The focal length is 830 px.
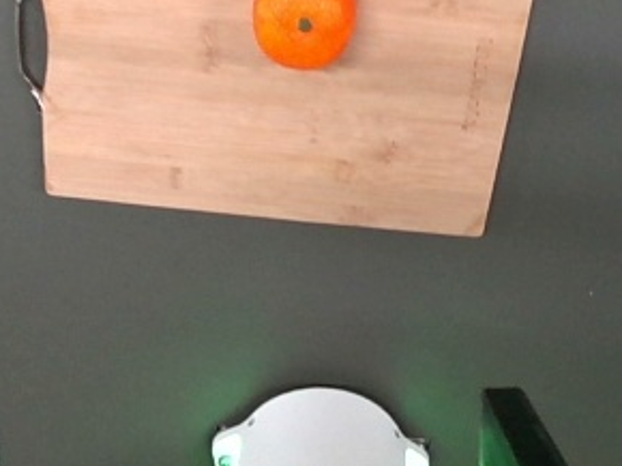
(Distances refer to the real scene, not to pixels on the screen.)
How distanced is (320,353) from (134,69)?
281 millimetres

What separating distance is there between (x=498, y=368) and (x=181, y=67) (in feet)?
1.18

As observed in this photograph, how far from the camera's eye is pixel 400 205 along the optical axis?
62.4 cm

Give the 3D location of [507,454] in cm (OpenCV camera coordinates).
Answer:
(3.1, 3.5, 13.7)

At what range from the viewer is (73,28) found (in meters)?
0.56

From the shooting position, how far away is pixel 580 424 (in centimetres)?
73.7

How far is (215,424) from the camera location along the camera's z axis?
74.1 cm

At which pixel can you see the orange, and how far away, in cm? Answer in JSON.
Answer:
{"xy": [307, 16], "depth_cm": 49.9}

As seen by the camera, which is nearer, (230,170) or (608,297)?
(230,170)

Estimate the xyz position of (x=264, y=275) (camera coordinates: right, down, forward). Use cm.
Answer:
(-3.7, 3.2, 66.6)

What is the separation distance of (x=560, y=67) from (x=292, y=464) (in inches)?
14.46

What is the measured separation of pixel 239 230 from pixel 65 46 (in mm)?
190

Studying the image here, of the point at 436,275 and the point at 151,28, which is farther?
the point at 436,275

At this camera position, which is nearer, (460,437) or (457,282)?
(457,282)

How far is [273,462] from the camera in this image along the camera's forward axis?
0.69 m

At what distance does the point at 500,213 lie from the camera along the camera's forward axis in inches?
25.08

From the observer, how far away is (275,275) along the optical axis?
2.186 feet

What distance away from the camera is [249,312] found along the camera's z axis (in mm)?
684
